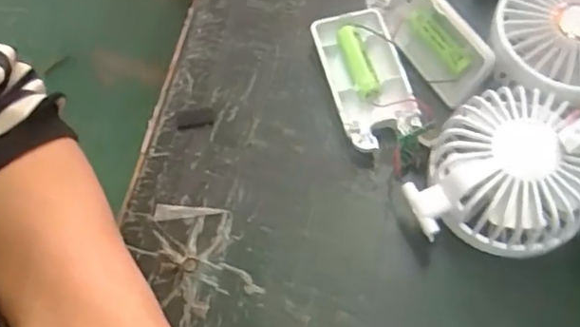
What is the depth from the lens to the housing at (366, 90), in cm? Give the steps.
Edge pixels: (324, 18), (375, 151)
Actual span parallel to the image plane ≈ 8.6 cm
Apparent span = √((375 − 324)² + (151 − 18)²) = 142 px
Focal length ≈ 620 px
Distance from the camera = focal length × actual span ÷ apparent span = 620 × 8.6 ÷ 142 = 37.5 cm
